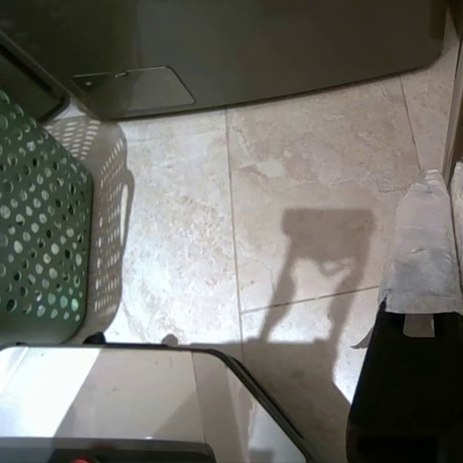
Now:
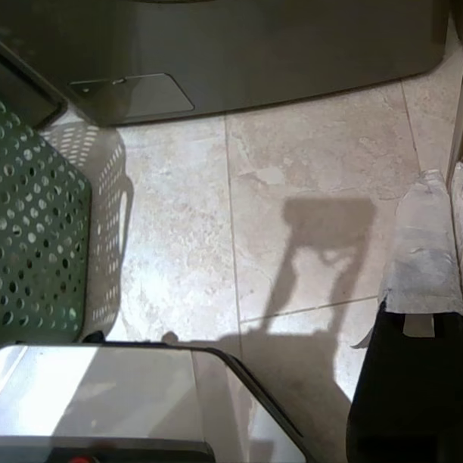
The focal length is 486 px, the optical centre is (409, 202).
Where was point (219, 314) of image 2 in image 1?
[220, 304]
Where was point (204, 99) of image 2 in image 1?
[205, 93]
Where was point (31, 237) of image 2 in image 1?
[34, 228]
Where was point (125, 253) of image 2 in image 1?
[126, 244]
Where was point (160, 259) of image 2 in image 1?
[162, 251]
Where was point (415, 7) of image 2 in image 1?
[414, 0]
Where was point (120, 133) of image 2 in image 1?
[122, 127]
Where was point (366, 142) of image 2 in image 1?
[366, 135]
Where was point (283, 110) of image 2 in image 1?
[283, 104]
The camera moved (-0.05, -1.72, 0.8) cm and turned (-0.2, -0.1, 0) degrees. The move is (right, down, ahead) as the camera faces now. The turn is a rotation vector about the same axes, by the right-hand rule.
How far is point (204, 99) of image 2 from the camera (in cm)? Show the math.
Same point in image 1: (205, 93)
Lens distortion: small
Without the rotation = (205, 93) rotated by (0.2, 0.1, 0) degrees = (206, 91)
Disparity in y = 91 - 99 = -8 px, too small to triangulate
Estimated depth ~ 87.6 cm
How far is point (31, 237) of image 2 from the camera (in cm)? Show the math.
Same point in image 1: (34, 228)
Lens distortion: too large to triangulate
Estimated depth ~ 69.2 cm
